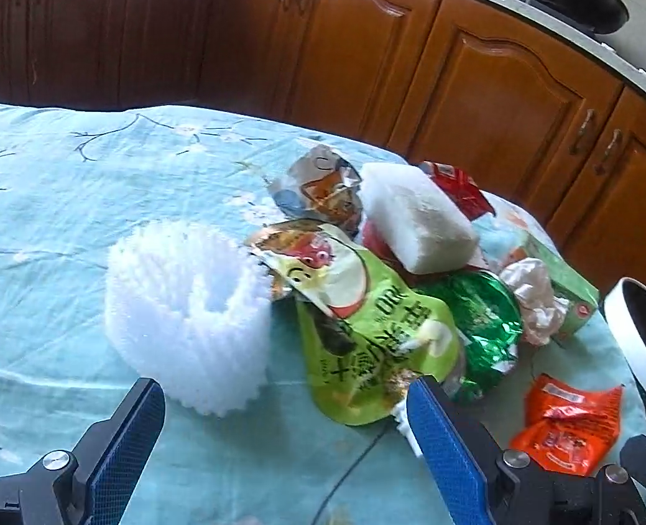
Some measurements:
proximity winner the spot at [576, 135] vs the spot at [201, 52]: the spot at [576, 135]
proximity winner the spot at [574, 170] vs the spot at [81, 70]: the spot at [574, 170]
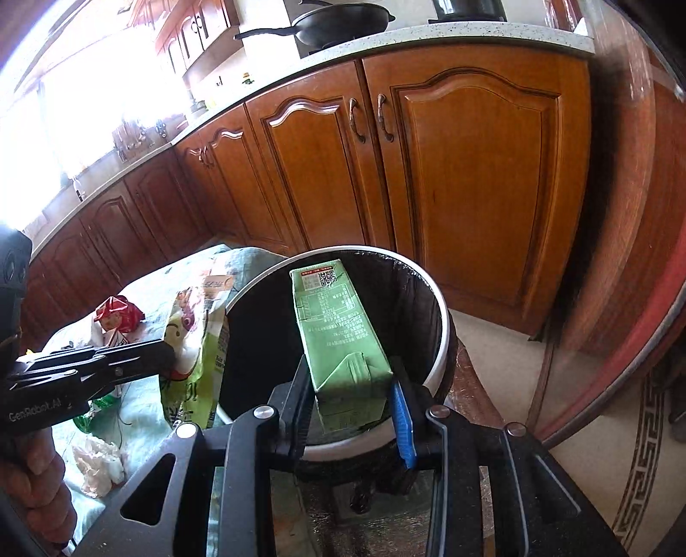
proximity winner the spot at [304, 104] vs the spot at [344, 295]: the spot at [344, 295]
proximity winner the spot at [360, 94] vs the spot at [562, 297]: the spot at [360, 94]
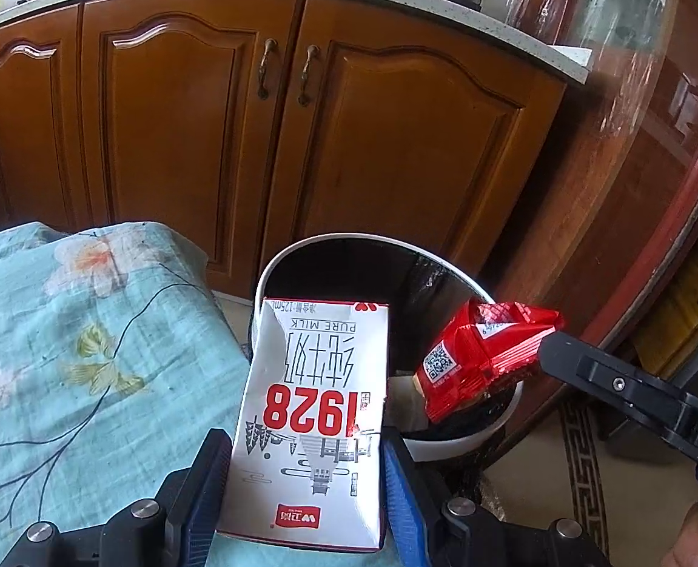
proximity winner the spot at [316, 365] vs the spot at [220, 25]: the spot at [316, 365]
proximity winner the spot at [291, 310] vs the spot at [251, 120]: the spot at [291, 310]
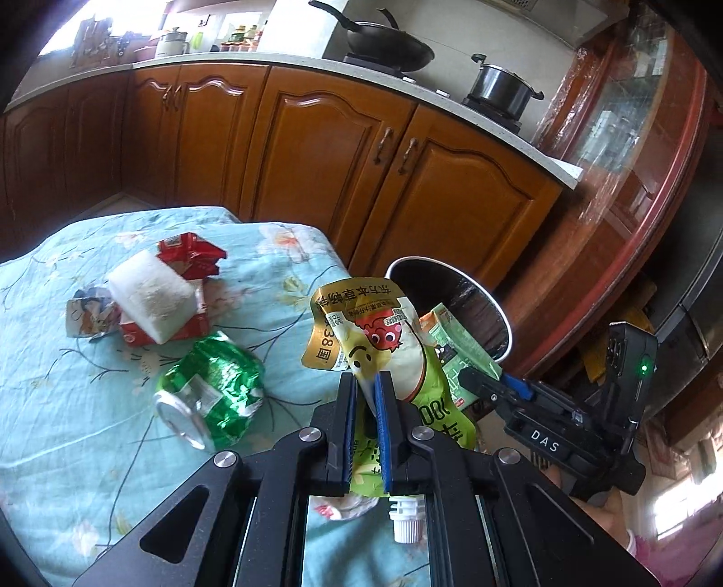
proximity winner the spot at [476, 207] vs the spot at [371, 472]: the spot at [371, 472]
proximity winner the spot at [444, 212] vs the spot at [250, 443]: the spot at [250, 443]
